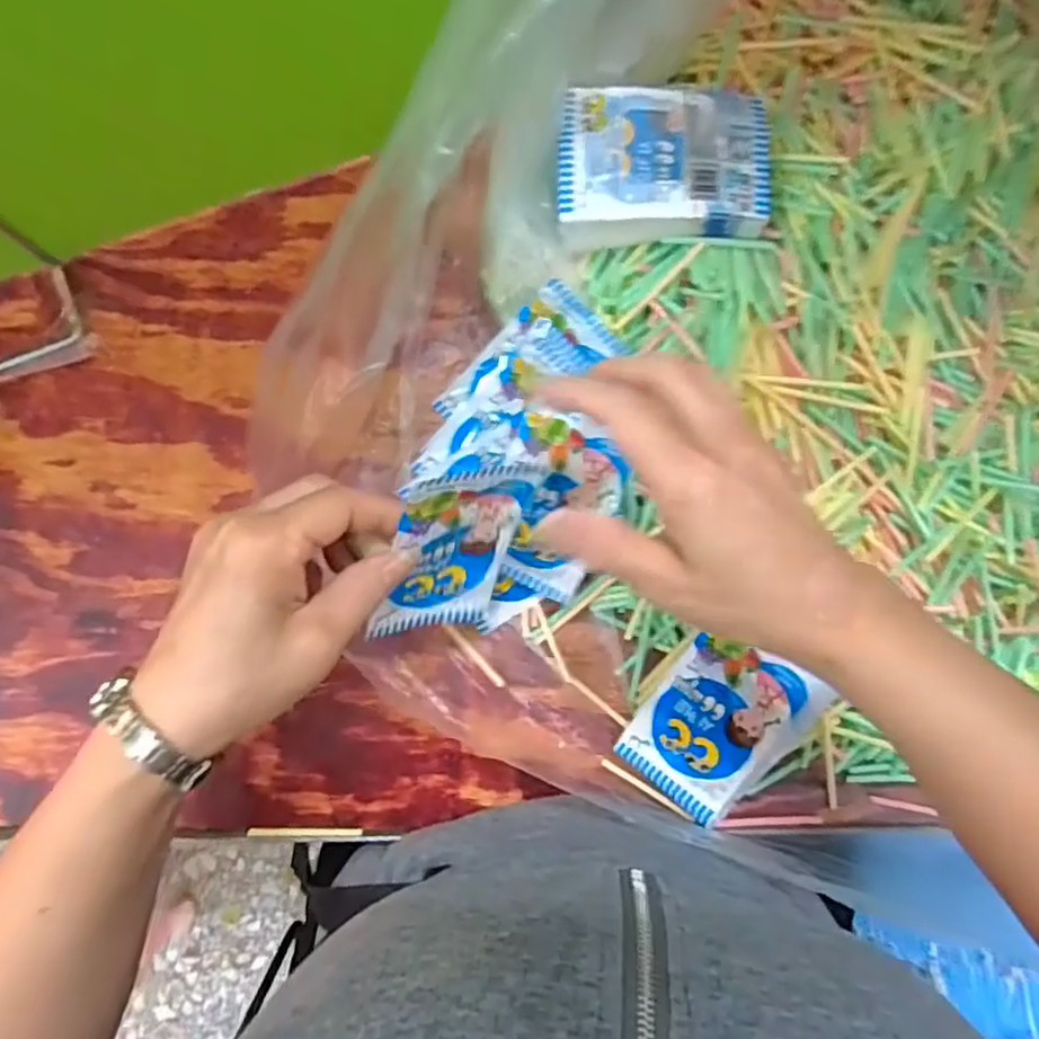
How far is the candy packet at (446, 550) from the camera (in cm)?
34.8
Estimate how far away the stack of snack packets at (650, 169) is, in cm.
38.5
